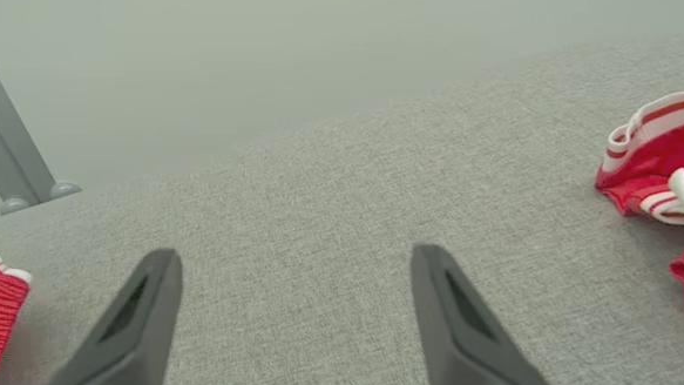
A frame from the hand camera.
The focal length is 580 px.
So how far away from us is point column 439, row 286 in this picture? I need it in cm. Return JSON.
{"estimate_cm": 9.8}
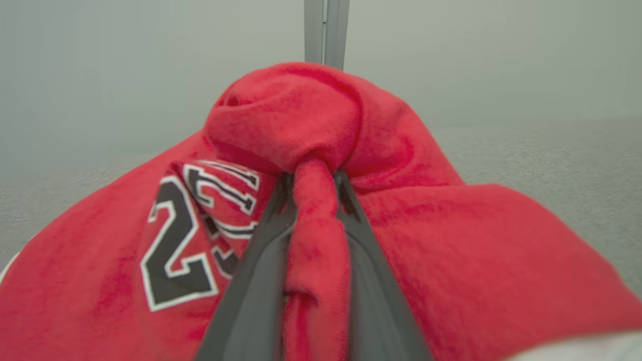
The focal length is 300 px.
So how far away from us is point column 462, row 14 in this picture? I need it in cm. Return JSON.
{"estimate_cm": 52.1}
